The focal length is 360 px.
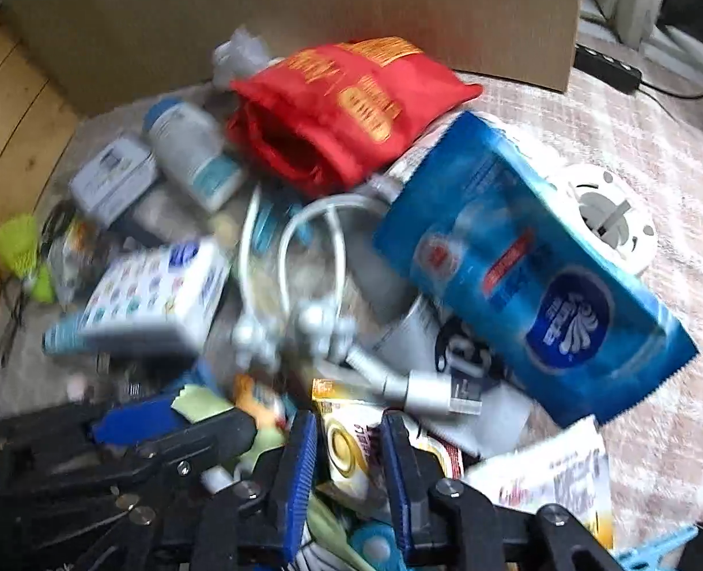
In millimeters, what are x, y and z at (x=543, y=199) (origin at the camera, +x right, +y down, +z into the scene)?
(72, -34, 117)

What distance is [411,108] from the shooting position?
0.181m

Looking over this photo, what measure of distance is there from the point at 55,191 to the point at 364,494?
457 millimetres

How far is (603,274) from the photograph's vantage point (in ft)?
0.350

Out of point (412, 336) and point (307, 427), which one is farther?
point (412, 336)

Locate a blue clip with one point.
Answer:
[650, 556]

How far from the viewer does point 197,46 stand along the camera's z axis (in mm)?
245

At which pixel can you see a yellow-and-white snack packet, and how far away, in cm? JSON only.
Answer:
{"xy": [344, 440], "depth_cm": 11.8}

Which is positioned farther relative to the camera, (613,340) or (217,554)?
(613,340)

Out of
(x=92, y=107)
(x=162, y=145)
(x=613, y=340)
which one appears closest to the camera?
(x=613, y=340)

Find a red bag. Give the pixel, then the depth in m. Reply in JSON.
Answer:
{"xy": [344, 100], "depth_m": 0.174}

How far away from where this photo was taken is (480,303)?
0.138 metres

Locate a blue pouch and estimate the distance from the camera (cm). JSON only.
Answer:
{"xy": [528, 290], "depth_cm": 12.7}

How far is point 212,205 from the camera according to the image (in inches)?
7.85

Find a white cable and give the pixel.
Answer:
(310, 314)

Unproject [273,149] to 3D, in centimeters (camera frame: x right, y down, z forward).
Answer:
(-4.2, -7.6, 18.5)

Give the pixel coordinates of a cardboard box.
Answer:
(286,3)

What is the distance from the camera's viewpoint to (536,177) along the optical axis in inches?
4.77

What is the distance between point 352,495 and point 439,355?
2.65 inches

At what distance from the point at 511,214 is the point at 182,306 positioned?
15.0 cm

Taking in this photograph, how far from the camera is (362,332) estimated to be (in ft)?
0.519

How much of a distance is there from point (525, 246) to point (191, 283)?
0.151 m

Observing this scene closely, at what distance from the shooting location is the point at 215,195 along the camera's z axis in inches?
7.82
